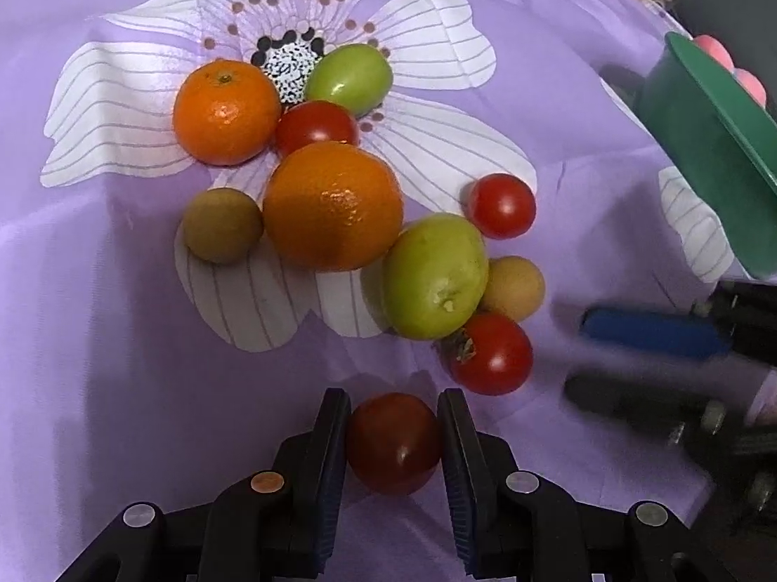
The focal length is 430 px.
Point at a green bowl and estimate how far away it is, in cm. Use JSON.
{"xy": [723, 142], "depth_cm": 18.4}
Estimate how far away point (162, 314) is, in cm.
10.8
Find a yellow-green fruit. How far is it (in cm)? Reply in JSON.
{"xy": [224, 228], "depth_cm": 12.7}
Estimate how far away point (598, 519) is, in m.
0.071
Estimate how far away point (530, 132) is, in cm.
21.3
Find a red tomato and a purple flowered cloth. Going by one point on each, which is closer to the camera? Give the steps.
Red tomato: at (497, 202), depth ≈ 17.2 cm
Purple flowered cloth: at (41, 364), depth ≈ 8.8 cm
Depths: 8.8 < 17.2
Answer: purple flowered cloth
